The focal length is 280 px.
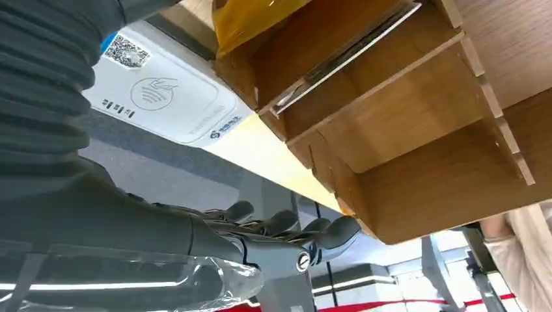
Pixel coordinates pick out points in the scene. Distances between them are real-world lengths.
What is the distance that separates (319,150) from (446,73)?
91mm

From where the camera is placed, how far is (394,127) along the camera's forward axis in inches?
7.90

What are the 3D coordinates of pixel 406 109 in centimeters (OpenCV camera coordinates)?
(8.8, -3.3, 19.1)

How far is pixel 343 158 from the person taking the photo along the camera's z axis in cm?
22.5

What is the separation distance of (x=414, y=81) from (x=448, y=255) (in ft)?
18.346

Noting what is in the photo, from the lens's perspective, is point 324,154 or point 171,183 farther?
point 171,183

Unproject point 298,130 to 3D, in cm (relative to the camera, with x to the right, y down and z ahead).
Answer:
(1.3, -1.6, 16.1)

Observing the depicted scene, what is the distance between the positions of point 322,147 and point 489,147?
4.22 inches

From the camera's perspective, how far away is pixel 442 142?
0.659 ft

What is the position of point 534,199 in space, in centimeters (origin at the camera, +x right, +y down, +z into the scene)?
(14.4, 2.4, 15.6)

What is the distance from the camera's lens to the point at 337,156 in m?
0.218

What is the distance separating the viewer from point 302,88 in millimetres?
143

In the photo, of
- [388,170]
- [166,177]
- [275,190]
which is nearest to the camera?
[388,170]

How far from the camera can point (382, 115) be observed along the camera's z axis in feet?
0.642

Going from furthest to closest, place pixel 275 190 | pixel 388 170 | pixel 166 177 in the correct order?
pixel 166 177 > pixel 275 190 > pixel 388 170

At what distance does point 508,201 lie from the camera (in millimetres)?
163

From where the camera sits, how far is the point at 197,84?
0.652 feet

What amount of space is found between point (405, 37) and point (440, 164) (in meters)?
0.104

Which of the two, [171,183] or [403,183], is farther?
[171,183]

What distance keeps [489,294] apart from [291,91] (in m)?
1.788

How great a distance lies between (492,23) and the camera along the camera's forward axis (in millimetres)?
150

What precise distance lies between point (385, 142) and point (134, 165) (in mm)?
1642

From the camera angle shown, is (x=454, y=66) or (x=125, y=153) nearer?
(x=454, y=66)
